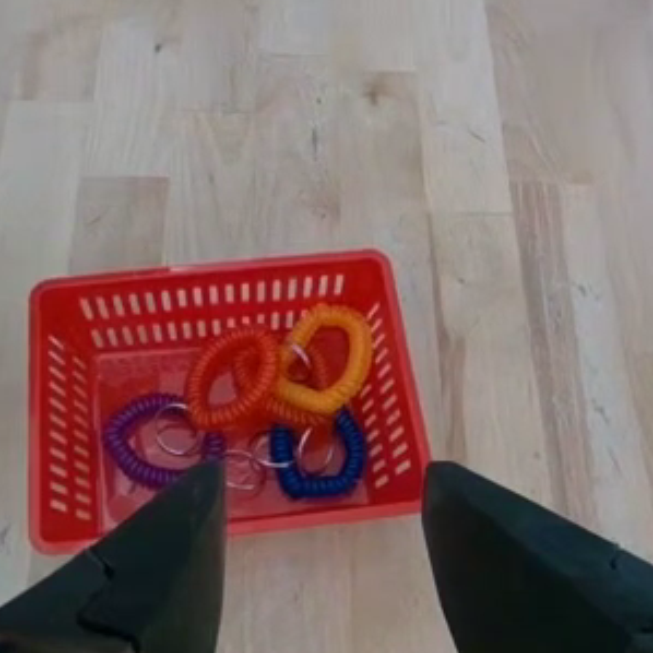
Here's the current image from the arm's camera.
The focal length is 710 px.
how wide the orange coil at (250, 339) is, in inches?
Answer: 1.6
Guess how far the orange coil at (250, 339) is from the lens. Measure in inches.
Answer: 13.0
